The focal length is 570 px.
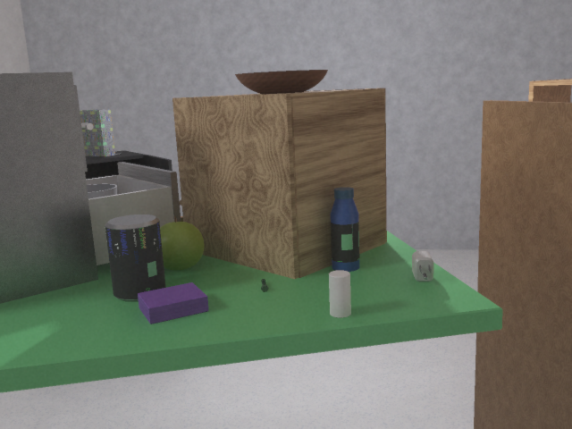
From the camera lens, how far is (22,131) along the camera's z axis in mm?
791

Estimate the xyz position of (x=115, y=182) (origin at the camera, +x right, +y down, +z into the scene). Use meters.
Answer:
(-0.343, -0.064, 1.140)

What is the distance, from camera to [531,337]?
4.052 ft

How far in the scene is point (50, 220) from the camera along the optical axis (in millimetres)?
832

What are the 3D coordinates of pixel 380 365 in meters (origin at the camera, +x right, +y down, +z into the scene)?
(0.410, 0.660, 2.460)

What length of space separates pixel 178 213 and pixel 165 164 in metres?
1.409

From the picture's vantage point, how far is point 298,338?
26.20 inches

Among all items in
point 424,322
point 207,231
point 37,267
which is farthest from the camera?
point 207,231

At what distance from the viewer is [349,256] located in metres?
0.865

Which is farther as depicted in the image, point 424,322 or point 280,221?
point 280,221

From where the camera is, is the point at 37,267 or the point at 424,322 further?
the point at 37,267

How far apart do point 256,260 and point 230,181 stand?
0.133 meters

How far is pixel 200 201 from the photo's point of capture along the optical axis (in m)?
0.972

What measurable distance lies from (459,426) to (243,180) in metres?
1.537

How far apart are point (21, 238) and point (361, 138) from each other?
53.9cm

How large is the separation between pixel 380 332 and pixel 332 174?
287 millimetres

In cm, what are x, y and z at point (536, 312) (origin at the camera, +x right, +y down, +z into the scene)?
(53.6, 20.9, 120.7)

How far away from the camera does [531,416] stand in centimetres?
126.1

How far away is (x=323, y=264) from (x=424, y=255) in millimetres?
161

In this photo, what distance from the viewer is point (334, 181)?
0.885m

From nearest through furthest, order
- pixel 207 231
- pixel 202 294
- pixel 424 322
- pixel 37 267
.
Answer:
pixel 424 322 < pixel 202 294 < pixel 37 267 < pixel 207 231

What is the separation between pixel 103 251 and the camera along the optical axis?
91.5 cm
